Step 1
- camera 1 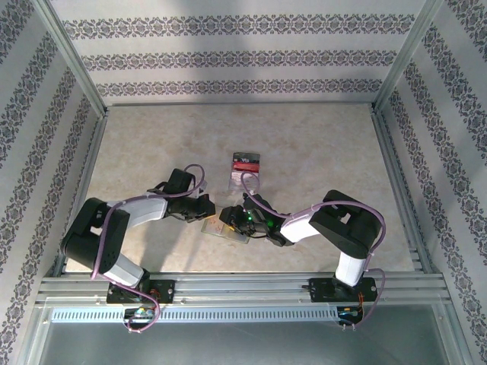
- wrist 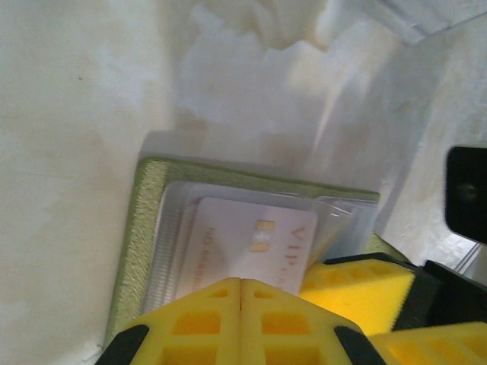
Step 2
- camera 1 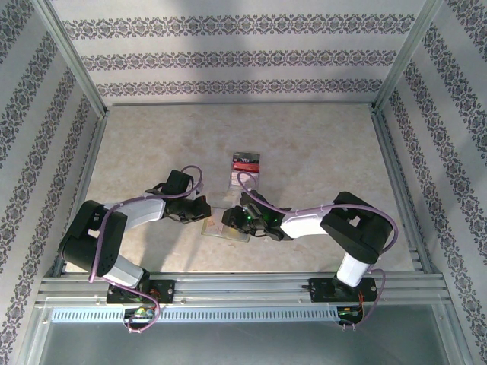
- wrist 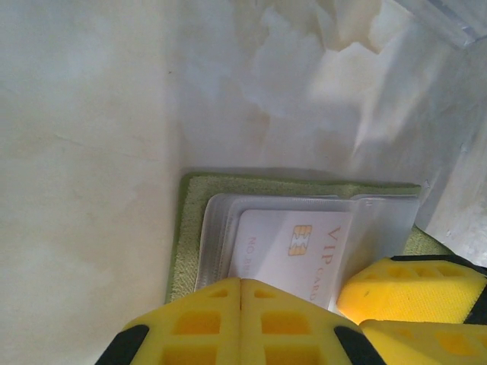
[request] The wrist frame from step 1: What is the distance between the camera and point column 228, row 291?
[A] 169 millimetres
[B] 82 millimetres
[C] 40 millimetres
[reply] [B]
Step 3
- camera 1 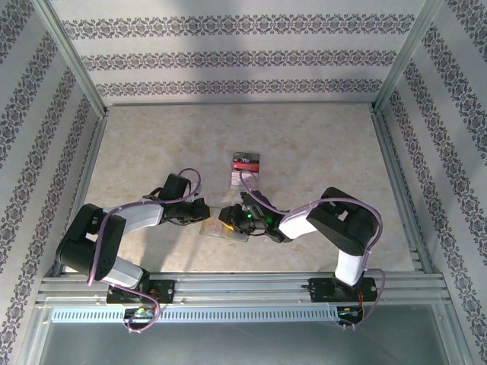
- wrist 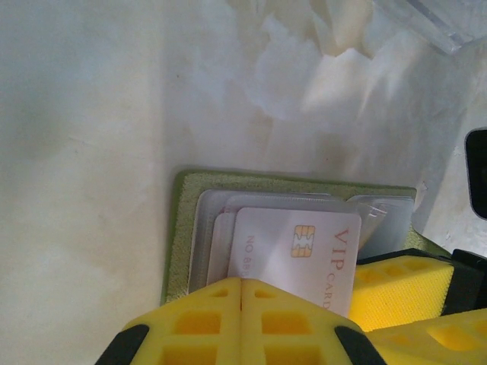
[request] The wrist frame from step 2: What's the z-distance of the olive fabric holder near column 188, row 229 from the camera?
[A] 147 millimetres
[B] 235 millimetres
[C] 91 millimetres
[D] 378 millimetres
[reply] [C]
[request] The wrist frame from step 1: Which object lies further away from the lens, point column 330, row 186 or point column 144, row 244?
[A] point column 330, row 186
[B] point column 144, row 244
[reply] [A]
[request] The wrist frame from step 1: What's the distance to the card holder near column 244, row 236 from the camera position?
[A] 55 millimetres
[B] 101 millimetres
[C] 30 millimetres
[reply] [B]
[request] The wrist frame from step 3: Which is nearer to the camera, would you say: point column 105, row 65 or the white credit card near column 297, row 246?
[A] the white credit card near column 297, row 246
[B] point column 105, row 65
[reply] [B]
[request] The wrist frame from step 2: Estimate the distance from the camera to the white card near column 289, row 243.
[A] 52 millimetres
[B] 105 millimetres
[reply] [B]
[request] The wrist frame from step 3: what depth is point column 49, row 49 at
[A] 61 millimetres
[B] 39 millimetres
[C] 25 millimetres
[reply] [A]
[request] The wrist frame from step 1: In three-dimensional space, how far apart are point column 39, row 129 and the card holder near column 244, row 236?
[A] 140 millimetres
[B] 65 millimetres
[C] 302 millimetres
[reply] [B]
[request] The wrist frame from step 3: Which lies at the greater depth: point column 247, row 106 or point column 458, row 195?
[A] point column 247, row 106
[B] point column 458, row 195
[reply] [B]
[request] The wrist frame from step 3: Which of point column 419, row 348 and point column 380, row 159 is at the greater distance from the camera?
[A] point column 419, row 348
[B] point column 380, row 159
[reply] [B]
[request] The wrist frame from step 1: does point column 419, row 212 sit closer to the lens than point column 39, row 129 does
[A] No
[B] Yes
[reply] [A]
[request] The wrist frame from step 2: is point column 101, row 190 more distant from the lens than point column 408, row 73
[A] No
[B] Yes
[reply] [A]
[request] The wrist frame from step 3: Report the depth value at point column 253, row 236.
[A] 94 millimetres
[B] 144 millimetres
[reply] [A]
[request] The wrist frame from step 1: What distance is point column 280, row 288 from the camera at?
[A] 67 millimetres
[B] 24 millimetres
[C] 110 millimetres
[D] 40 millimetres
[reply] [C]
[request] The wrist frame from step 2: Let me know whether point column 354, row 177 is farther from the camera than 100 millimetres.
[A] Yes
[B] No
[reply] [A]
